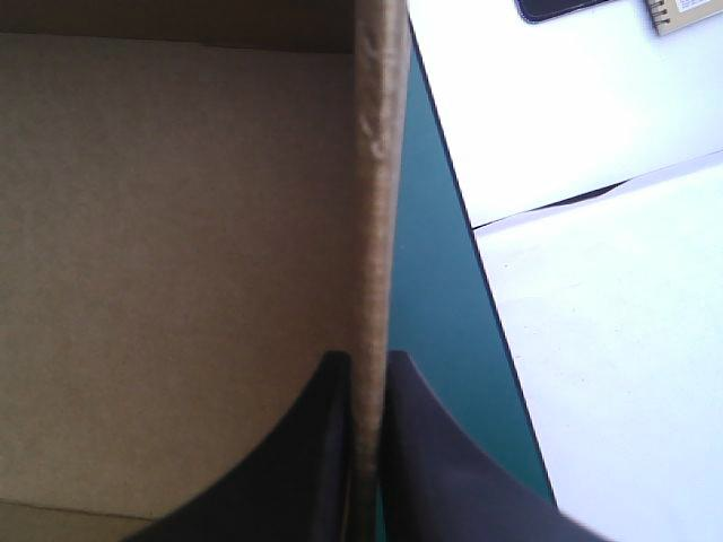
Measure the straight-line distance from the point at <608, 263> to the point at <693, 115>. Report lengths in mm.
136
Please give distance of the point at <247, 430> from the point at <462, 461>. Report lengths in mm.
126
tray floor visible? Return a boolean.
True
